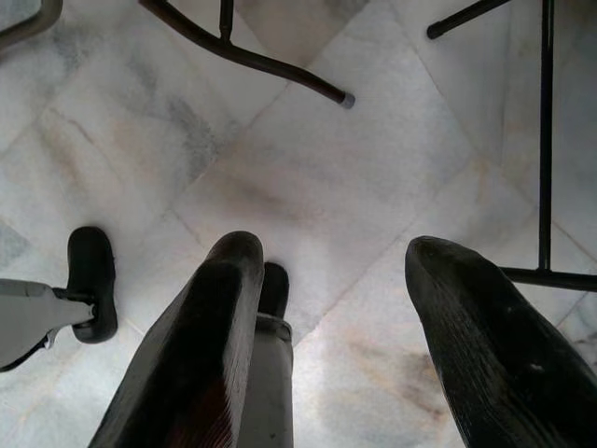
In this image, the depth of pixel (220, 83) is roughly 0.643 meters.
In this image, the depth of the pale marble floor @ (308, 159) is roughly 0.647 meters.
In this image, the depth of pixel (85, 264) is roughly 0.602 meters.
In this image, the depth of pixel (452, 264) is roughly 0.076 meters.
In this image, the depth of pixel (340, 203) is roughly 0.645 meters.
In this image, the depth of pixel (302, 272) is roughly 0.645 meters.
